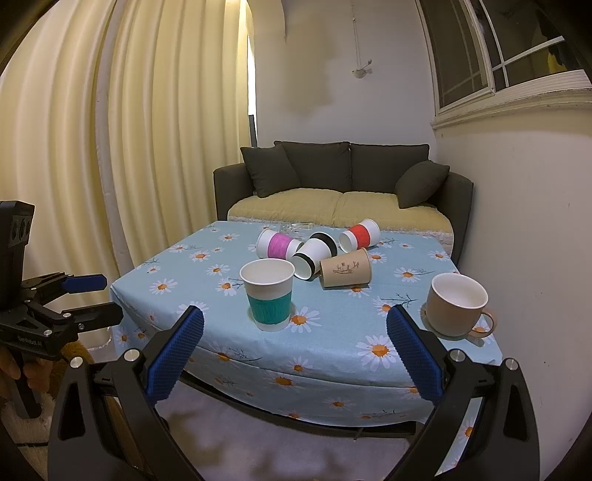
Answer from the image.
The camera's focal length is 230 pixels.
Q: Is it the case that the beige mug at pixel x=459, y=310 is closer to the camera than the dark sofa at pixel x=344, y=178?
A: Yep
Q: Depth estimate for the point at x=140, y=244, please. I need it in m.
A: 0.951 meters or so.
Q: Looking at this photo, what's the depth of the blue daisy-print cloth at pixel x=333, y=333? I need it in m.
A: Close to 0.310 meters.
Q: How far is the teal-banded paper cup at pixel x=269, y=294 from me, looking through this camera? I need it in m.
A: It's about 0.285 meters away.
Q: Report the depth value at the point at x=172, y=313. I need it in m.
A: I'd say 0.354 meters.
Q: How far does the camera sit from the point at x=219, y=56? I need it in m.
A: 1.147 meters.
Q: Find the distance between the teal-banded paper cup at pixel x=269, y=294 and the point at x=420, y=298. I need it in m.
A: Close to 0.279 meters.
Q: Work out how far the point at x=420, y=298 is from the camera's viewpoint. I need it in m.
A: Looks like 0.365 meters.
